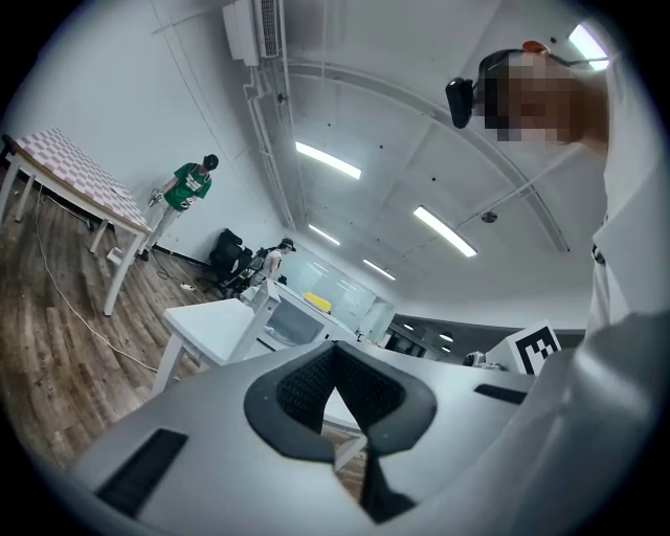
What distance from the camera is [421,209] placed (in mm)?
2019

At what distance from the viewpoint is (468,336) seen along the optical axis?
15.284 feet

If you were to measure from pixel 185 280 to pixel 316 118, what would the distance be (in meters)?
3.741

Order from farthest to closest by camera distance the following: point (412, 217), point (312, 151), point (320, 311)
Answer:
point (412, 217), point (312, 151), point (320, 311)

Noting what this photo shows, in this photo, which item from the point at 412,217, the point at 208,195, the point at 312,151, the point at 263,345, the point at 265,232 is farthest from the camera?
the point at 265,232

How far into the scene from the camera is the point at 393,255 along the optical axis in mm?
5434

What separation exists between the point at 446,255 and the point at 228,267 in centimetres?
540.9

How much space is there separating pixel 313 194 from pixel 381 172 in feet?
8.937

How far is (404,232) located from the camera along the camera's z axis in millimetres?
4085

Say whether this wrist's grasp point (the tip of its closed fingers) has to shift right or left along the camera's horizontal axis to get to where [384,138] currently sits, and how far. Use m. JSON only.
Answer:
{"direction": "right", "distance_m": 0.843}

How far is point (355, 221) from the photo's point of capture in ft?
16.520

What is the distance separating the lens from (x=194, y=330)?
0.374 m

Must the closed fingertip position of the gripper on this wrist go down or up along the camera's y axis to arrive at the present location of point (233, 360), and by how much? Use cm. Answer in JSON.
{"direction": "down", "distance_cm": 15.5}

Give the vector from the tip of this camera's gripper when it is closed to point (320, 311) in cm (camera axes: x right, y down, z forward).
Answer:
(-6.7, 15.9, 60.8)

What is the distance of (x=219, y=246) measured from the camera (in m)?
3.285

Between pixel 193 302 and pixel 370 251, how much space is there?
18.032 feet

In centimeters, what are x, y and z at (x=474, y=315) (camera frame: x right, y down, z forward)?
(297.4, 105.4, 260.9)

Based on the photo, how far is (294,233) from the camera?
6.076m

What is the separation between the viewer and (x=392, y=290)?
5627 mm

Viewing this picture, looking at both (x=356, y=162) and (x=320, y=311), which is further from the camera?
(x=356, y=162)

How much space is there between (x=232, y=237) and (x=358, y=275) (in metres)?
4.183

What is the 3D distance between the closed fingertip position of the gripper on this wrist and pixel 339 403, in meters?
0.605

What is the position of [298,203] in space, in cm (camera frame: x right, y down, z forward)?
(-127.0, -228.1, 551.1)

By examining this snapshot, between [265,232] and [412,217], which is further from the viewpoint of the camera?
[265,232]

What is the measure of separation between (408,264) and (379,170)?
356.7 centimetres

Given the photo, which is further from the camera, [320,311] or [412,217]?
[412,217]

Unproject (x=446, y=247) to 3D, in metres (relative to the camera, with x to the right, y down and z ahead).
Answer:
(2.830, -0.457, 3.476)
